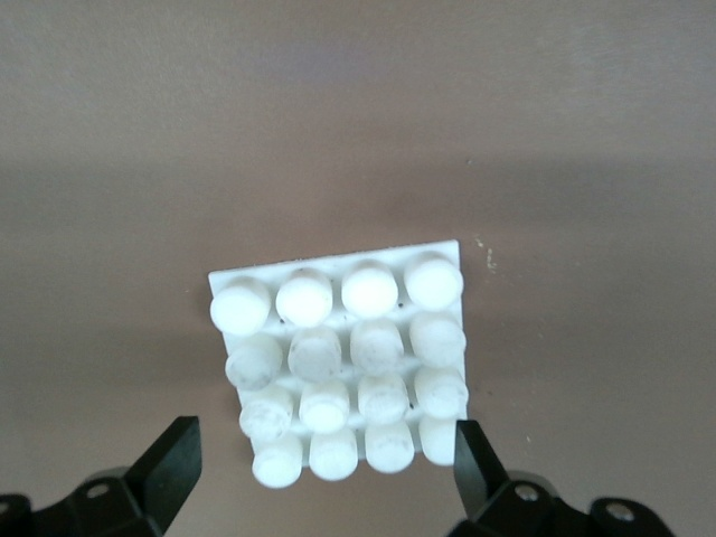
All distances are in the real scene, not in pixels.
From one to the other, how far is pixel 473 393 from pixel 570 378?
5.7 centimetres

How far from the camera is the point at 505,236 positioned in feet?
0.730

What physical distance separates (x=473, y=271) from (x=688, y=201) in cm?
11.5

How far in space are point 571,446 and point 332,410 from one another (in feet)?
0.503

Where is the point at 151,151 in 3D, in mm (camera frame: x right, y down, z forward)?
(-98, -55, 201)

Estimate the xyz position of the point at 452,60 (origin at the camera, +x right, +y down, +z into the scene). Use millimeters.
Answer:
(41, -95, 195)

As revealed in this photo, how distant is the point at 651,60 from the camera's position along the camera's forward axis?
0.199 metres

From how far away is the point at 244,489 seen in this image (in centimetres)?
26.5

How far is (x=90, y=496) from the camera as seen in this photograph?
0.335ft

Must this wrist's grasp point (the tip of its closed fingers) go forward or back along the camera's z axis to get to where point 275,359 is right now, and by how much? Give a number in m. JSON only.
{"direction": "forward", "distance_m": 0.060}

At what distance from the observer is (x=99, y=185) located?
0.204 meters

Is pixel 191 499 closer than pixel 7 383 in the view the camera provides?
No

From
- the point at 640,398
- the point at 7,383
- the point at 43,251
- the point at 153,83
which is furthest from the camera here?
the point at 640,398

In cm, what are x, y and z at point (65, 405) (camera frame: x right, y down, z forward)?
(-16.6, 7.6, 24.0)

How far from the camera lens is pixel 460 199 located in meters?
0.215

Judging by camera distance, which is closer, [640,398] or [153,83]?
[153,83]

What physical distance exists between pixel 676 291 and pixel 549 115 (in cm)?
12.3

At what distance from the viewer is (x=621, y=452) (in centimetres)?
26.8

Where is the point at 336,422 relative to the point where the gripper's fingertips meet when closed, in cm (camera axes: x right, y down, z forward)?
(-0.2, 2.2, 6.8)

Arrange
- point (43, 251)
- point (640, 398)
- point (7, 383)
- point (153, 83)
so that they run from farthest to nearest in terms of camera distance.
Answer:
point (640, 398), point (7, 383), point (43, 251), point (153, 83)

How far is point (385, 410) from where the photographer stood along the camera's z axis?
0.231 meters

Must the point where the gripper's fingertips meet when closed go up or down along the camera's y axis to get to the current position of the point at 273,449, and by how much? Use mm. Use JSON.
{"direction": "down", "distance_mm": 41}

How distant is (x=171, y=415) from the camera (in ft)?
0.807

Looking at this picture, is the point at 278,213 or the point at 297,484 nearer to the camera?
the point at 278,213

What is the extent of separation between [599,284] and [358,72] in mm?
167

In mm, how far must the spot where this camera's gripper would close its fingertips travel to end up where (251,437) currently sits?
93

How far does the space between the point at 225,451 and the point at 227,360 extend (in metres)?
0.075
